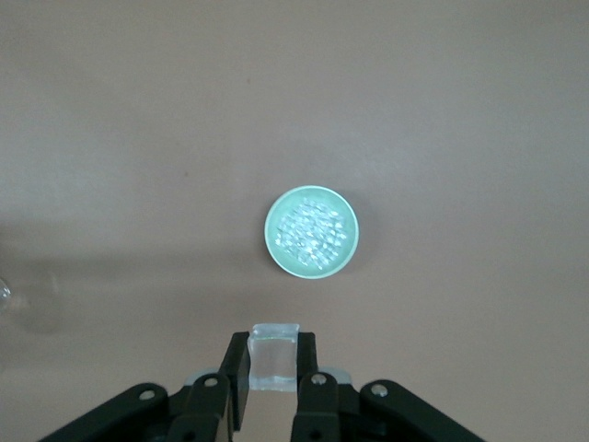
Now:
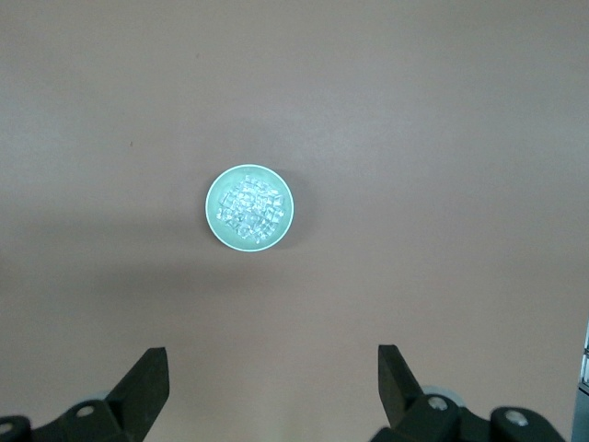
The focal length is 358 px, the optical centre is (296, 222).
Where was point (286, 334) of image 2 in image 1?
[355, 366]
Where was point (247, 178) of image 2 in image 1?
[305, 200]
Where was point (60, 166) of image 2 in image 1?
[118, 201]
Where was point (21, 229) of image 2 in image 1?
[83, 266]
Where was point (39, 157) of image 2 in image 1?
[98, 193]
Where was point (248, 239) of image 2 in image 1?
[310, 265]
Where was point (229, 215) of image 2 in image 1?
[289, 241]
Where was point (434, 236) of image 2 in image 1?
[512, 250]
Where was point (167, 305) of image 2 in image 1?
[227, 338]
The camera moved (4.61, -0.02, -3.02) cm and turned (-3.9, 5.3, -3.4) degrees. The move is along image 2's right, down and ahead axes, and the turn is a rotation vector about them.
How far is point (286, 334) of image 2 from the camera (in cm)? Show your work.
In image 1: (355, 366)
Lens distortion: small
Corrected for the turn = (355, 366) rotated by (3.9, -5.3, 3.4) degrees = (313, 339)
Parallax in x = 313 − 286 = 27 px
Pixels from centre = 313 − 296 = 17 px
Depth = (focal length × move right − pixels from centre × move ahead) ÷ parallax = (358 × 4.61 − 17 × (-3.02)) ÷ 27 = (1650.38 − (-51.34)) ÷ 27 = 1701.72 ÷ 27 = 63.0 cm
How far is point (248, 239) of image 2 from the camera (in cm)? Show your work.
In image 1: (310, 265)
Lens distortion: small
Corrected for the turn = (310, 265) rotated by (3.9, -5.3, 3.4) degrees = (275, 240)
Parallax in x = 275 − 248 = 27 px
Pixels from centre = 275 − 296 = -21 px
Depth = (focal length × move right − pixels from centre × move ahead) ÷ parallax = (358 × 4.61 − (-21) × (-3.02)) ÷ 27 = (1650.38 − 63.42) ÷ 27 = 1586.96 ÷ 27 = 58.8 cm
